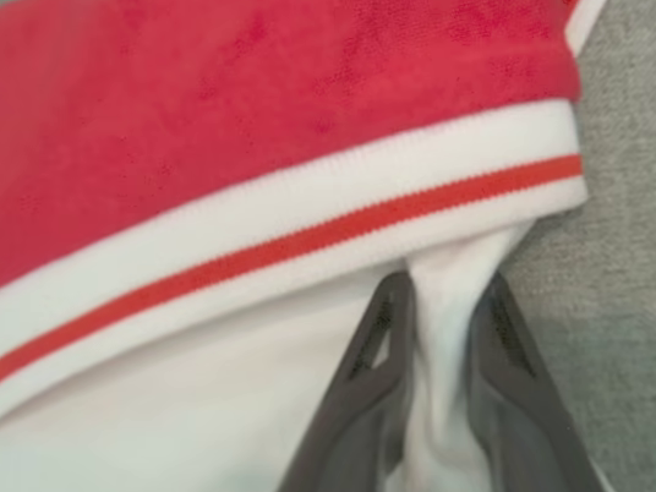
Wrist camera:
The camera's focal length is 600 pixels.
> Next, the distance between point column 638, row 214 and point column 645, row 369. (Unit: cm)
2.3 cm
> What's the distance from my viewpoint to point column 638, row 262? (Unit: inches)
3.3 in
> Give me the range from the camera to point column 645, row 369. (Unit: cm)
8.3 cm
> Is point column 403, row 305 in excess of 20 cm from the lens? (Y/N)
N
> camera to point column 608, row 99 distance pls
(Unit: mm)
90 mm
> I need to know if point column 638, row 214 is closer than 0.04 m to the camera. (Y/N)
N
